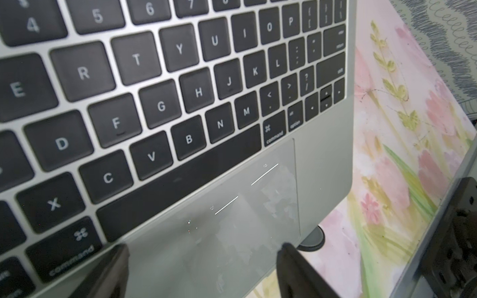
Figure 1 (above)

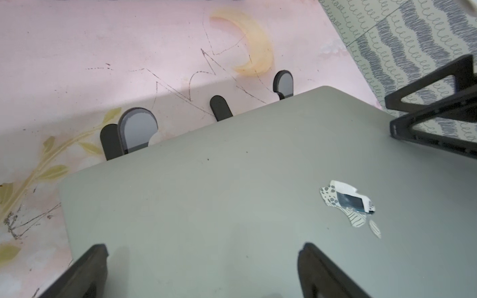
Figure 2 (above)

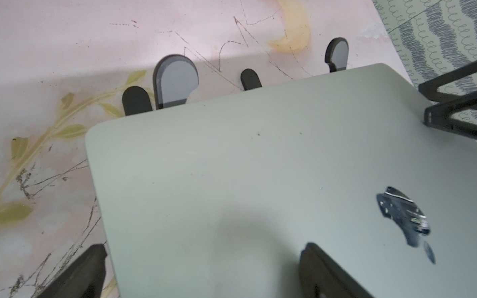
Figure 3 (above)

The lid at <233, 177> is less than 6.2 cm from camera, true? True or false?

False.

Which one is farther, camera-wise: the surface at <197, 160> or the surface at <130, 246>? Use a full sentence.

Between the surface at <197, 160> and the surface at <130, 246>, the more distant from the lens is the surface at <197, 160>.

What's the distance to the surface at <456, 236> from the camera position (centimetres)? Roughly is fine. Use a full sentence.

The picture puts the surface at <456, 236> at a depth of 17 cm.

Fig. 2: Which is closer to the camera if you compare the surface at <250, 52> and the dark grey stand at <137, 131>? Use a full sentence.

Out of the surface at <250, 52> and the dark grey stand at <137, 131>, closest to the camera is the dark grey stand at <137, 131>.

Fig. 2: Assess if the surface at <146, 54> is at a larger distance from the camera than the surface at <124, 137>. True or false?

True.

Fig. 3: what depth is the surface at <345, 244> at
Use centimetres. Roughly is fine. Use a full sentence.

Along the camera's viewing axis, the surface at <345, 244> is 13 cm out.

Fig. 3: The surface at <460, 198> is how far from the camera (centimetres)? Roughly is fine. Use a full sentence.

Along the camera's viewing axis, the surface at <460, 198> is 19 cm out.

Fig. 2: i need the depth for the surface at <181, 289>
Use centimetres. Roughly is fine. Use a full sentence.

The distance between the lens and the surface at <181, 289> is 11 cm.

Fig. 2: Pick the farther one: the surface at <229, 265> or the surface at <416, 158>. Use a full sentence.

Of the surface at <229, 265> and the surface at <416, 158>, the one sitting further away is the surface at <416, 158>.

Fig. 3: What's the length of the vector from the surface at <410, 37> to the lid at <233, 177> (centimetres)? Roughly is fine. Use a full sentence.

As the crow flies, the surface at <410, 37> to the lid at <233, 177> is 72 cm.

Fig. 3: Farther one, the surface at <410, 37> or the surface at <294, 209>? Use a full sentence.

As for the surface at <410, 37> and the surface at <294, 209>, the farther away is the surface at <410, 37>.

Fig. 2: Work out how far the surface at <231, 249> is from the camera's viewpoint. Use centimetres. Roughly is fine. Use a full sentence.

The distance from the camera to the surface at <231, 249> comes out to 13 cm.

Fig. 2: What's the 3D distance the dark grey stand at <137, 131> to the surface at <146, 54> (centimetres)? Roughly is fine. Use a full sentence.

The 3D distance between the dark grey stand at <137, 131> and the surface at <146, 54> comes to 21 cm.

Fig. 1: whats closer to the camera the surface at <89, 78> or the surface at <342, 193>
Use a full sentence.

Of the two, the surface at <89, 78> and the surface at <342, 193>, the one nearest the camera is the surface at <89, 78>.

